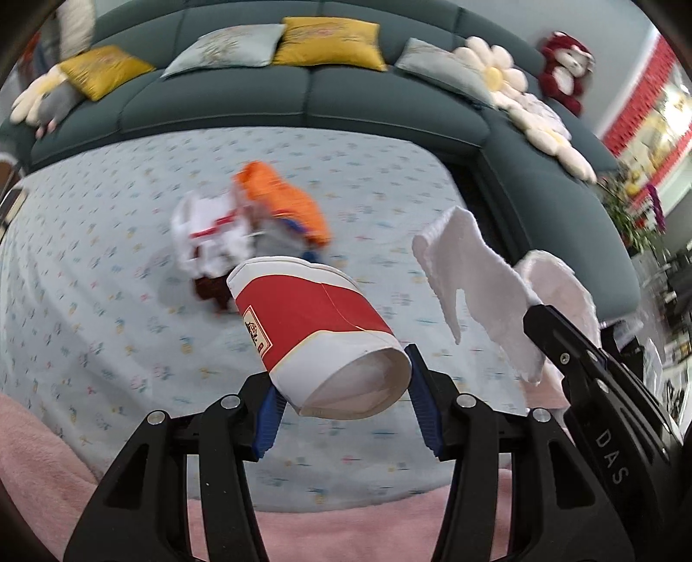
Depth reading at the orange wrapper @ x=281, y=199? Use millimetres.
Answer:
It's roughly 236 mm from the lens.
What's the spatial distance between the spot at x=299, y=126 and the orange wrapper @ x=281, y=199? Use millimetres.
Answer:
About 705 mm apart.
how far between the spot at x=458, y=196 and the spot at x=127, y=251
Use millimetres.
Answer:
Just about 530 mm.
